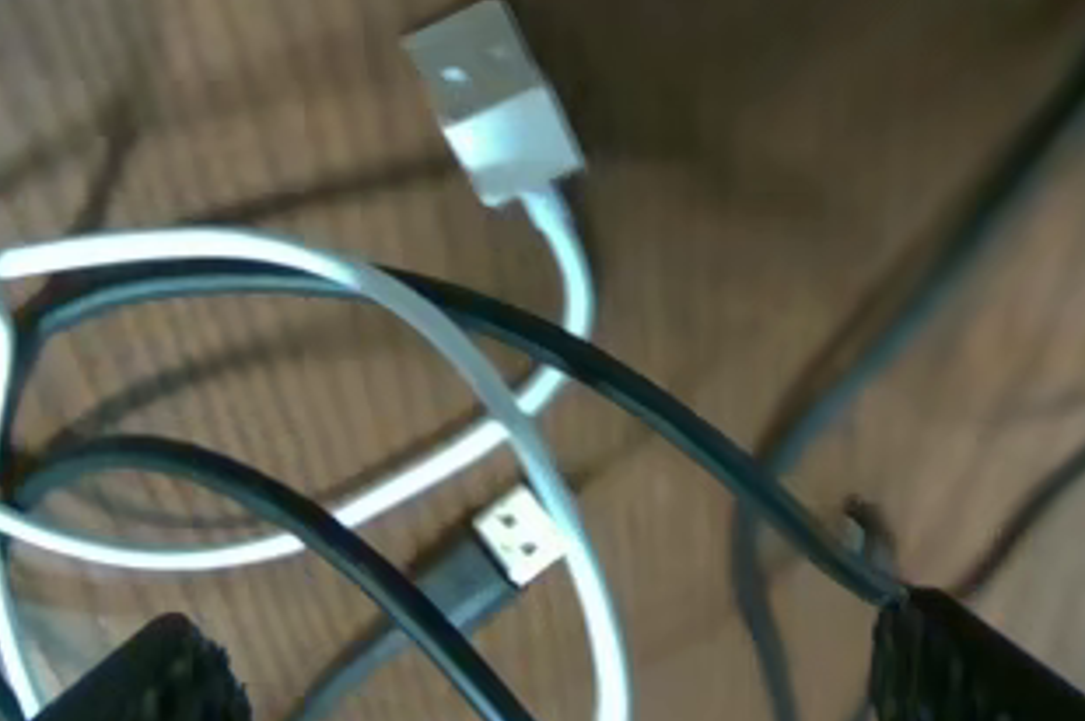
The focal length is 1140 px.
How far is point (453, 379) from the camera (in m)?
0.172
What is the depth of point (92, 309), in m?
0.143
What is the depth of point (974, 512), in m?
0.239
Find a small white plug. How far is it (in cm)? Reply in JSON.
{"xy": [502, 117], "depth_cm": 14.0}
